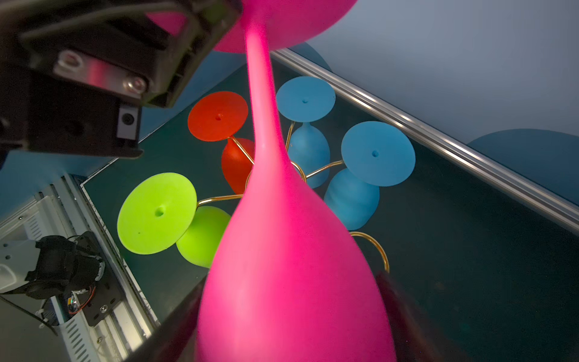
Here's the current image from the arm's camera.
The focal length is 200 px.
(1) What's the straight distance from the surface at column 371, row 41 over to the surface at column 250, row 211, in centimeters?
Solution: Taking depth into account, the surface at column 371, row 41 and the surface at column 250, row 211 are 55.6 centimeters apart.
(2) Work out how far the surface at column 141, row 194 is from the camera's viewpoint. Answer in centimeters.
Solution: Measured from the camera, the surface at column 141, row 194 is 20.8 centimeters away.
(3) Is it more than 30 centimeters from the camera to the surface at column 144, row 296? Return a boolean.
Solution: true
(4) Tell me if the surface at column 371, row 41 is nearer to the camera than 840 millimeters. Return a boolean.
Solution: true
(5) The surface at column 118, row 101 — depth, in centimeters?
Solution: The surface at column 118, row 101 sits 9.8 centimeters from the camera.
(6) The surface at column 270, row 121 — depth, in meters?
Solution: Seen from the camera, the surface at column 270, row 121 lies at a depth of 0.072 meters.
